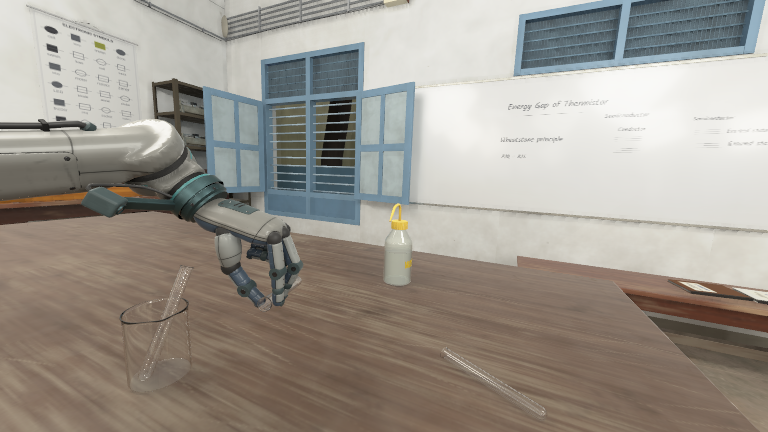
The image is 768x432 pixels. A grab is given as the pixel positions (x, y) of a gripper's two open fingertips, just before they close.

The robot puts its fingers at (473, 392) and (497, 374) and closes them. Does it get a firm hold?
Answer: Yes

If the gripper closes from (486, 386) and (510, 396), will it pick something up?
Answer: No

